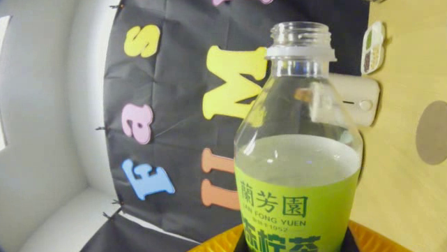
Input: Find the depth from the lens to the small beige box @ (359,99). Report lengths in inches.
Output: 17.7 in
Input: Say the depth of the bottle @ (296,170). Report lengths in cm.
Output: 8.0 cm
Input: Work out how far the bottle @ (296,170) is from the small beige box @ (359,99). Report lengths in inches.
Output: 18.7 in
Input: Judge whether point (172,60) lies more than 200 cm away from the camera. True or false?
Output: false
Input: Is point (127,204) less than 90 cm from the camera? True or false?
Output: false
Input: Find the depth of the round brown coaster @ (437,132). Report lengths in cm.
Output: 23.1 cm
